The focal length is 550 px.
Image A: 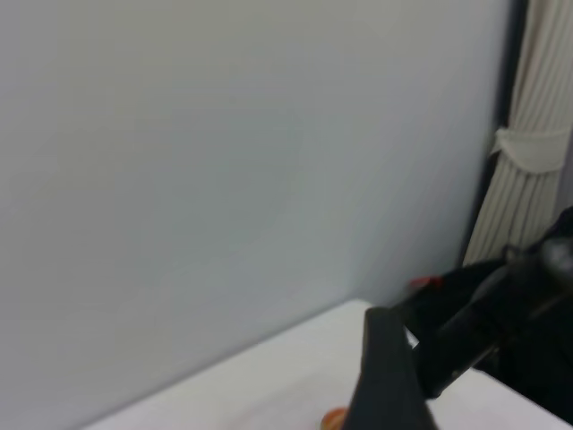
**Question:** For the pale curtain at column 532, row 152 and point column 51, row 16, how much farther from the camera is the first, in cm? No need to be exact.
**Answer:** approximately 87 cm

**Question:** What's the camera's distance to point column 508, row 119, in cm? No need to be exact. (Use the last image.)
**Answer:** approximately 137 cm

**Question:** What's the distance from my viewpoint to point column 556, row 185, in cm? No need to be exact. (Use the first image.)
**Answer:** approximately 154 cm

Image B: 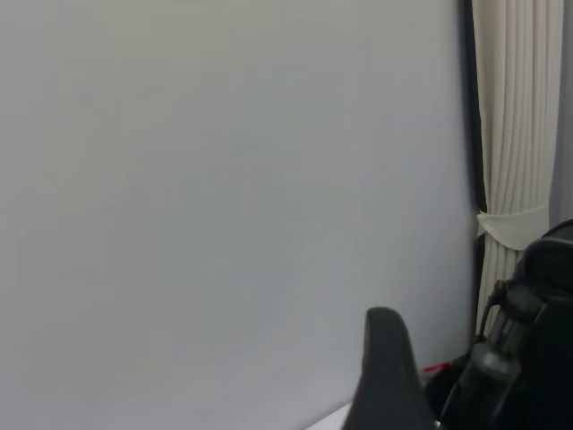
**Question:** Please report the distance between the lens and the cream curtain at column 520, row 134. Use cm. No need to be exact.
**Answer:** approximately 132 cm

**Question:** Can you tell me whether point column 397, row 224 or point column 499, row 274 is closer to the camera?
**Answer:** point column 397, row 224

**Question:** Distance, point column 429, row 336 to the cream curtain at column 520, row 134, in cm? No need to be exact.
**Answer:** approximately 54 cm

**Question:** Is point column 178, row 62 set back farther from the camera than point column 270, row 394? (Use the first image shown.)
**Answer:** no

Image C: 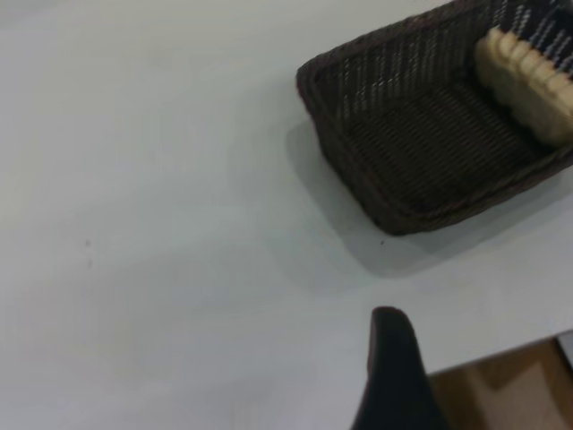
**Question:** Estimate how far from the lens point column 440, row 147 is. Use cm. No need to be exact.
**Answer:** approximately 56 cm

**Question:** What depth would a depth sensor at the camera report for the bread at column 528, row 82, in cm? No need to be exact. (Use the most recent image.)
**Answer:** approximately 52 cm

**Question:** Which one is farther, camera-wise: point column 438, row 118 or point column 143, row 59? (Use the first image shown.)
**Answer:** point column 438, row 118

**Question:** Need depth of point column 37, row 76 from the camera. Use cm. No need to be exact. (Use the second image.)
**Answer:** approximately 61 cm

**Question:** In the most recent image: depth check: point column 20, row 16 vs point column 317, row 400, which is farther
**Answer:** point column 20, row 16

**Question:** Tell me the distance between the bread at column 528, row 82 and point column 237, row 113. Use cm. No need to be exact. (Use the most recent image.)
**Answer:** approximately 29 cm

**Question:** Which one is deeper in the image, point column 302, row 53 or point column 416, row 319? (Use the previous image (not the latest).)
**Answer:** point column 416, row 319

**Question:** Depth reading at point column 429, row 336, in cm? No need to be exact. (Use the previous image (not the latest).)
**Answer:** approximately 141 cm

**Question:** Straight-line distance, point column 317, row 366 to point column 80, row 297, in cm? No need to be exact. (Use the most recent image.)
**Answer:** approximately 22 cm

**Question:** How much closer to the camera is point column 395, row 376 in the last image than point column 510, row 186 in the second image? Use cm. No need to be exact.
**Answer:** 130 cm

